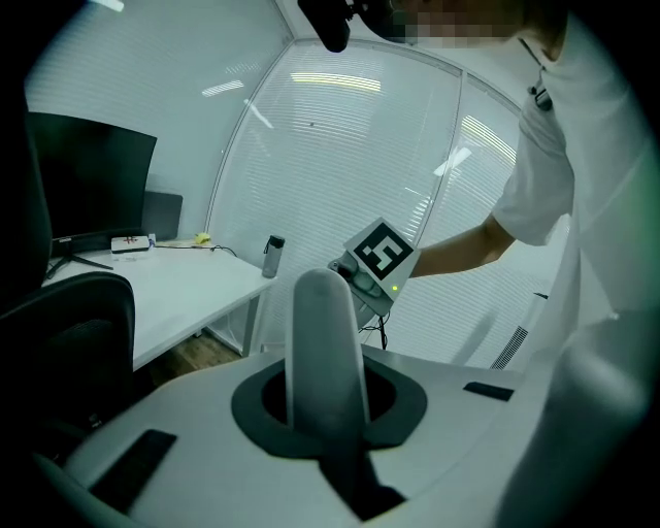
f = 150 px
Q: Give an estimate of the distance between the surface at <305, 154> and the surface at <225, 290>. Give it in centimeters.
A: 72.1
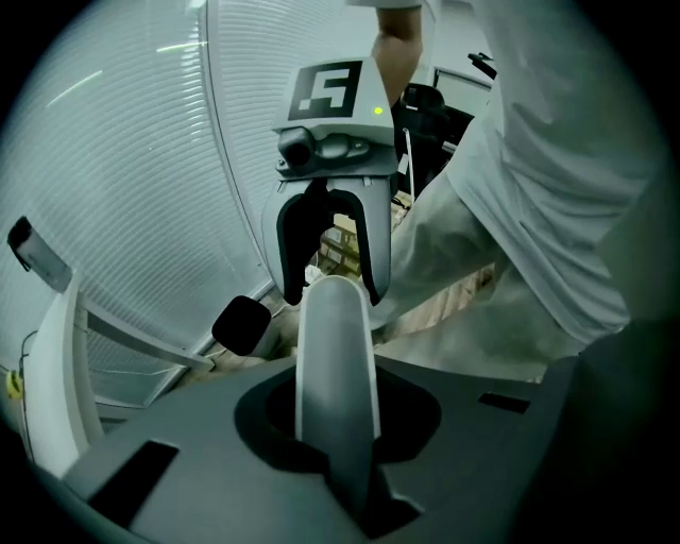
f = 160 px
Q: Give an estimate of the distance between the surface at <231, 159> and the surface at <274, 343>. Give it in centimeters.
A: 84.9
